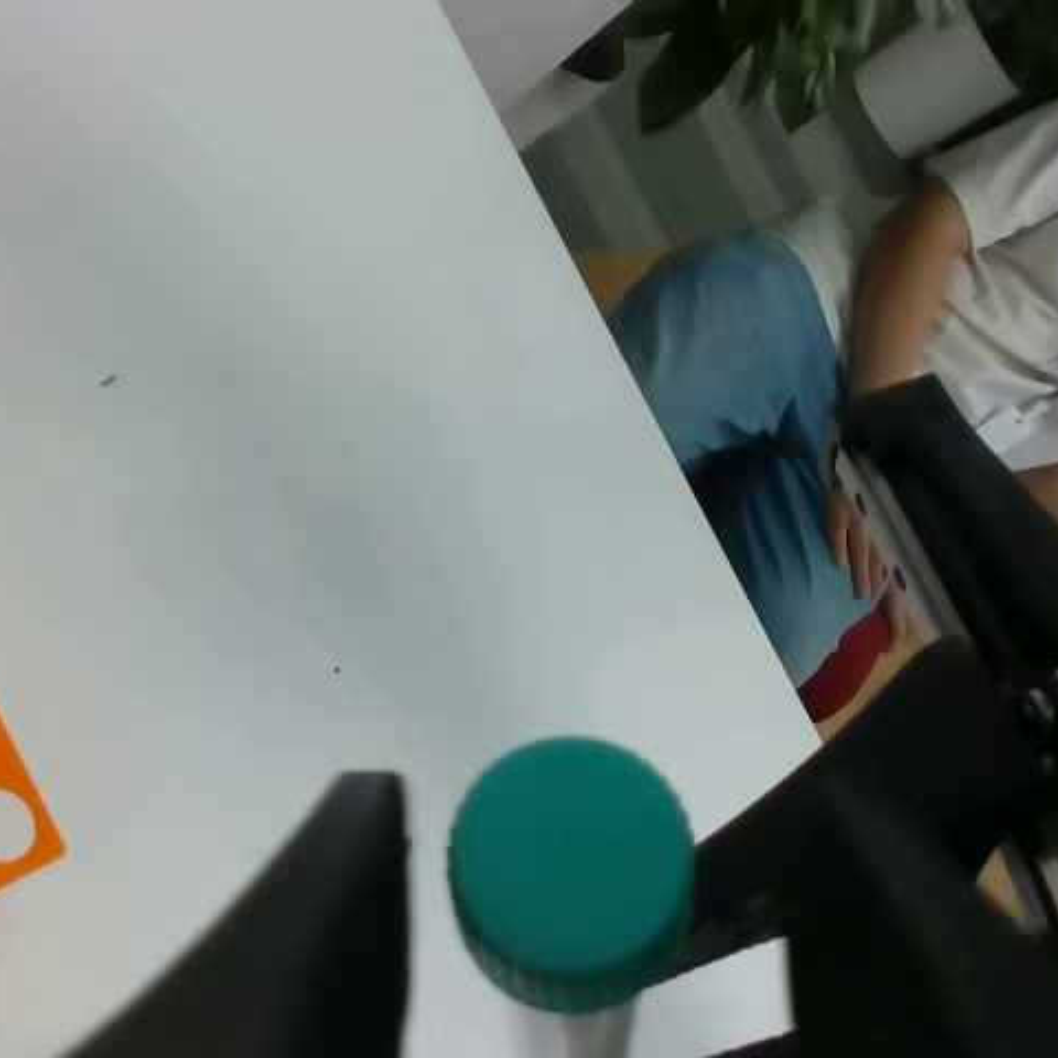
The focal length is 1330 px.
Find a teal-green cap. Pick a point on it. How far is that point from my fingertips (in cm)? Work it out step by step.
Where the fingertips would meet: pixel (602, 862), depth ≈ 12.4 cm
Teal-green cap: pixel (574, 871), depth ≈ 10.9 cm
Ahead = object depth − fingertip depth = 10.9 − 12.4 = -1.5 cm
Right of the fingertips ≈ -0.3 cm
Down from the fingertips ≈ -0.3 cm
Total distance = √(ahead² + right² + down²) = √((-1.5)² + (-0.3)² + (-0.3)²) = 1.6 cm
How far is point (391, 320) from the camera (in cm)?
54.0
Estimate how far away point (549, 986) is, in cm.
10.6
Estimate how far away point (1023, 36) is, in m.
2.57
